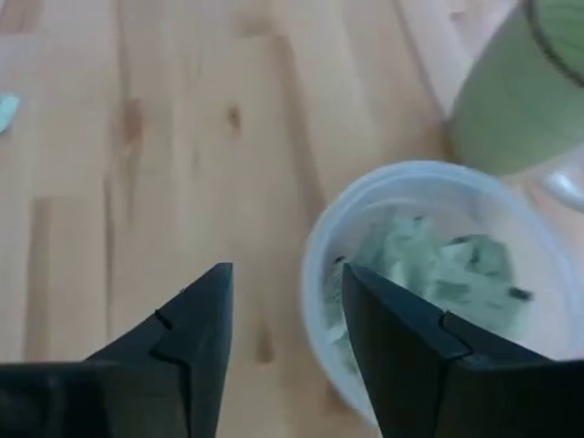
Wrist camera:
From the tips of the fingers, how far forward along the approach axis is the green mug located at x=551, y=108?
8.5 cm
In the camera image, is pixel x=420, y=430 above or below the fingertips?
Below
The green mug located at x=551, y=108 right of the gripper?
Yes
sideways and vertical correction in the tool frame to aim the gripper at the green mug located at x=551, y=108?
Right by 11.9 cm; up by 3.9 cm
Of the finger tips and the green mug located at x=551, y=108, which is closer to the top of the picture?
The green mug located at x=551, y=108
